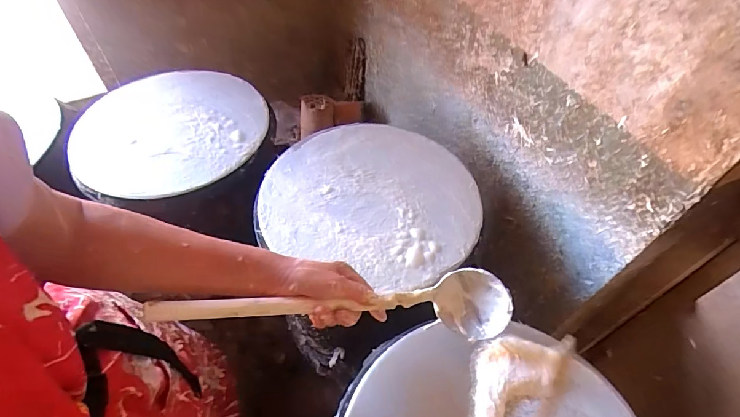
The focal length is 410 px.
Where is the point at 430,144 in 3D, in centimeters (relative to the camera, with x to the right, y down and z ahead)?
(12.2, -13.0, 82.8)

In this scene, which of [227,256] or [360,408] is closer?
[227,256]

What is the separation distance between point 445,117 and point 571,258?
444mm

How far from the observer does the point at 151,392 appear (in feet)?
1.41

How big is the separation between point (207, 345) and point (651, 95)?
0.79m

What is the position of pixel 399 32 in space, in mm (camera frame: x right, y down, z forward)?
(80, -484, 1130)

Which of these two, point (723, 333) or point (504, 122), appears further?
point (723, 333)

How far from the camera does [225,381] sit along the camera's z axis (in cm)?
76.9

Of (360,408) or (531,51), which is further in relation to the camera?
(531,51)

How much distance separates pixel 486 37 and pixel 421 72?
28.6cm

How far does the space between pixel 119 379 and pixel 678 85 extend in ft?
2.30

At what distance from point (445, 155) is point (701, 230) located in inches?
16.67

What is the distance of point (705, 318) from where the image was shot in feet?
4.92

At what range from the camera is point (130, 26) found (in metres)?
1.20

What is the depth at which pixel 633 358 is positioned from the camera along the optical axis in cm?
134.4

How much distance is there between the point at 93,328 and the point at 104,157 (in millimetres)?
536

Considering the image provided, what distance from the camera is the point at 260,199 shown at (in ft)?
2.37

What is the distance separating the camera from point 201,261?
42.1 centimetres

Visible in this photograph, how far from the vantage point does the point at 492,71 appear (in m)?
0.79

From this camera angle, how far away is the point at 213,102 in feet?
3.05

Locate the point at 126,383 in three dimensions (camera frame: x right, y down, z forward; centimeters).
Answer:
(-24.0, 17.2, 40.5)

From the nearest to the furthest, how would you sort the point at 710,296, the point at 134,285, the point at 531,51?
the point at 134,285
the point at 531,51
the point at 710,296

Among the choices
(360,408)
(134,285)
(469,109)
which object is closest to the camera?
(134,285)
